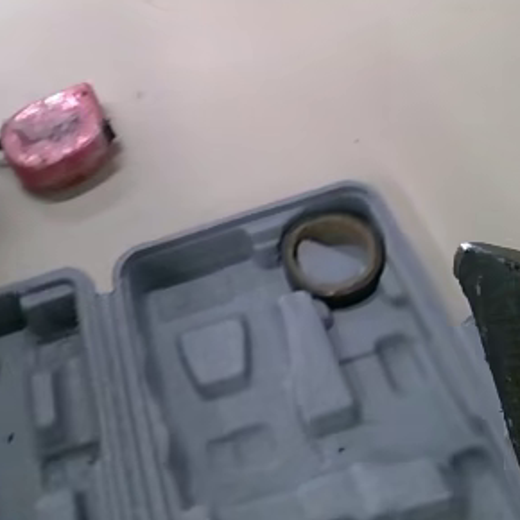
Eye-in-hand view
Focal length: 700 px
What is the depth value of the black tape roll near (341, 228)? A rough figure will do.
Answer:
30 centimeters
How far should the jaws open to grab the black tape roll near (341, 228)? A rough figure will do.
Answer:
4 centimeters
